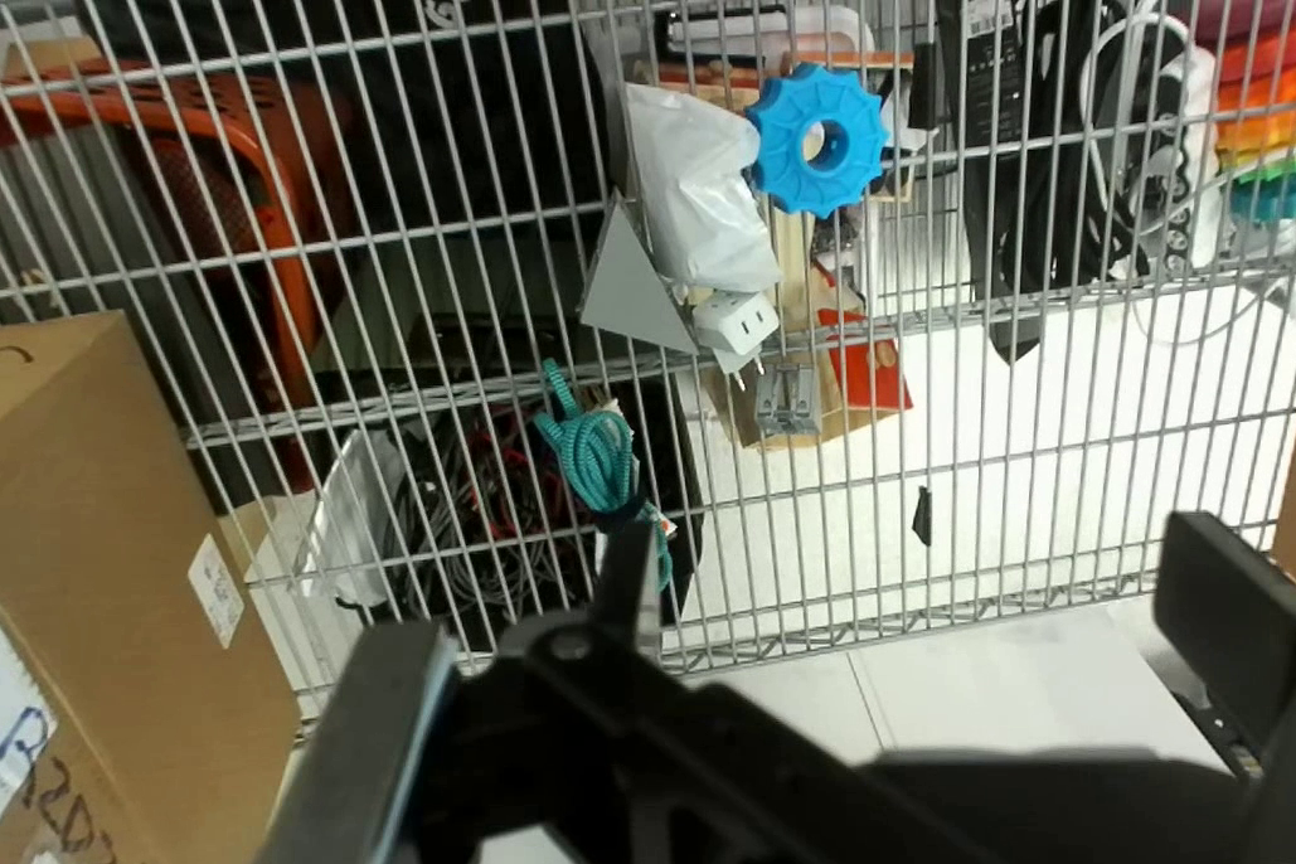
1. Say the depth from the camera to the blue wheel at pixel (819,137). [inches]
20.6 inches
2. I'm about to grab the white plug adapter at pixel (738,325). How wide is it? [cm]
4.9 centimeters
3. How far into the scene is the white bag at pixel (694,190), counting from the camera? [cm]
50.1 centimeters
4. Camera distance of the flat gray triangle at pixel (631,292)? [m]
0.539 meters
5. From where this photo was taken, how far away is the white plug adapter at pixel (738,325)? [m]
0.557 meters
